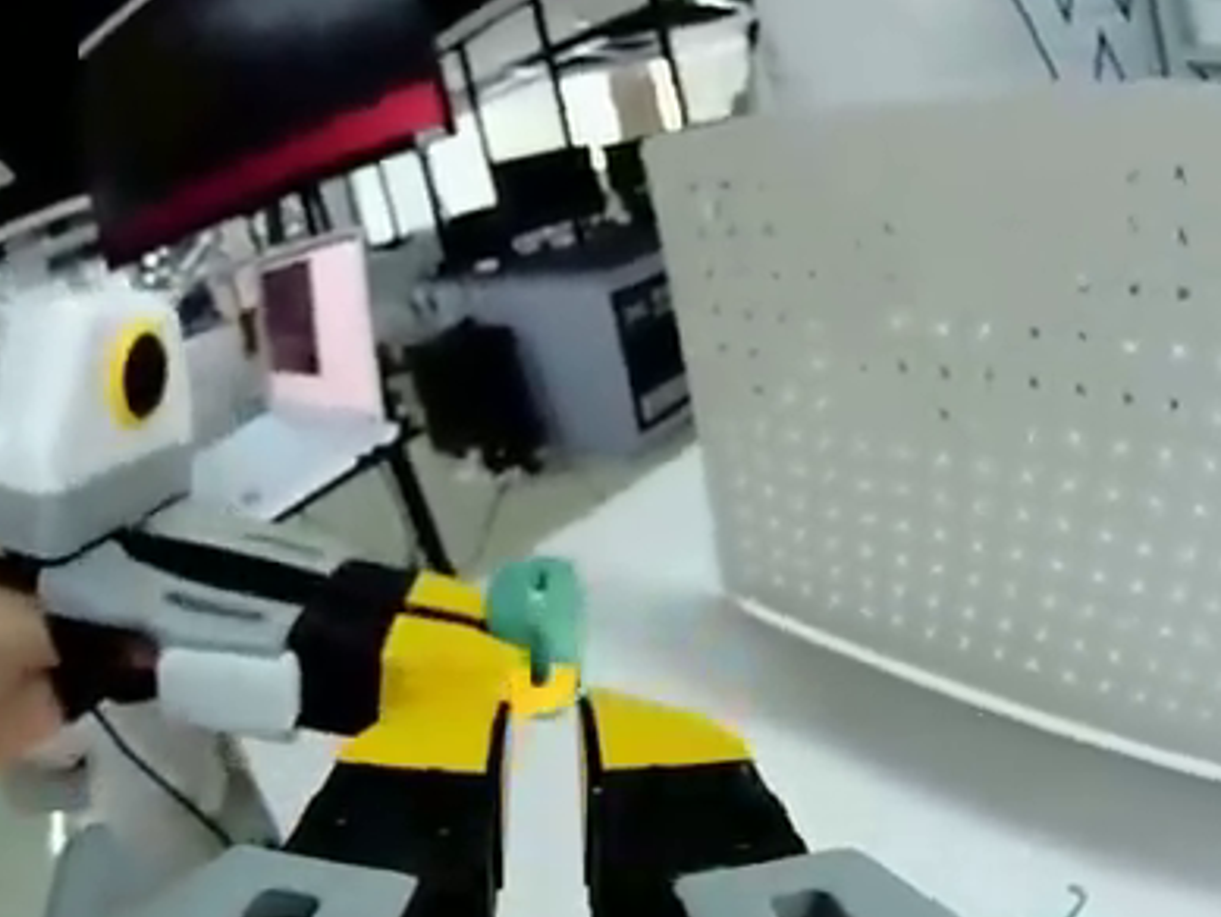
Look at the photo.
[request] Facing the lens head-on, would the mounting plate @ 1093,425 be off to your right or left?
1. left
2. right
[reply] 1
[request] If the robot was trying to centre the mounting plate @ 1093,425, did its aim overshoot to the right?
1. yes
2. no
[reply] 2
